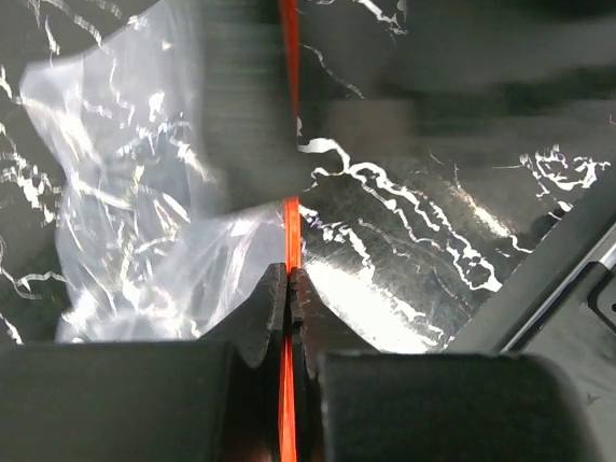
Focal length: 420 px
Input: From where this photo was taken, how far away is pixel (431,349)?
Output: 0.31 m
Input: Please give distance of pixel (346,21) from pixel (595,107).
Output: 0.21 m
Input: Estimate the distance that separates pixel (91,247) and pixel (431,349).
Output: 0.26 m
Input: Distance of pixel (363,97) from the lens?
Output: 0.33 m
